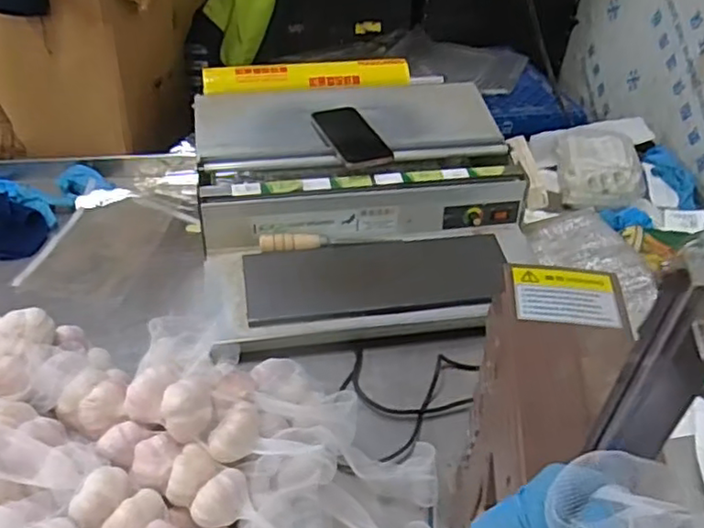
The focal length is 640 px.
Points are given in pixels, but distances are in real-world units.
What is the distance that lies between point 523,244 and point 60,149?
79.5 cm

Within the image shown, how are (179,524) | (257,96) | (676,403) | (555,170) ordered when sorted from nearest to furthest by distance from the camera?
1. (676,403)
2. (179,524)
3. (257,96)
4. (555,170)

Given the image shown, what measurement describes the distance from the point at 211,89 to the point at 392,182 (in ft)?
1.285

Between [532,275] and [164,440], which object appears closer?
[532,275]

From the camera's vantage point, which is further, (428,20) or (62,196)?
(428,20)

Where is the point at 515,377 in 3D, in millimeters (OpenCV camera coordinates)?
(120, 83, 468)

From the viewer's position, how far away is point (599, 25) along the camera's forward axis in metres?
1.528

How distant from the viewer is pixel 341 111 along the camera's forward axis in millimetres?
1031

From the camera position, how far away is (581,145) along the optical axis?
1.132 meters

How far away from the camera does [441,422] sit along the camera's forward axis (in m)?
0.761

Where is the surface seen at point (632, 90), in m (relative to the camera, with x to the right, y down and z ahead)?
(0.620, -0.385, 1.413)

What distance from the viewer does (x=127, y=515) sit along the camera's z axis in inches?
22.18

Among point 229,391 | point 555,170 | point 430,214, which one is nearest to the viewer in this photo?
point 229,391

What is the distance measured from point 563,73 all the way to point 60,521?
1594 millimetres

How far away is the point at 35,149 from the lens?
110.4cm

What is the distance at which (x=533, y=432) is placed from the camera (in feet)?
1.468

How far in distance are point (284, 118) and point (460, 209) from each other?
313mm

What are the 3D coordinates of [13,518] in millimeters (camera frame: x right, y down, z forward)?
(-287, 216, 542)

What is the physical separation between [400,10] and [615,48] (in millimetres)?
503

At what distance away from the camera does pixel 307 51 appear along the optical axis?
1506 mm

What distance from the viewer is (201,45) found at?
4.473 feet

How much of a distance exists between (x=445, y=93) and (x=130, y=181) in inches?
22.83

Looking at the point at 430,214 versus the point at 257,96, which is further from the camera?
the point at 257,96
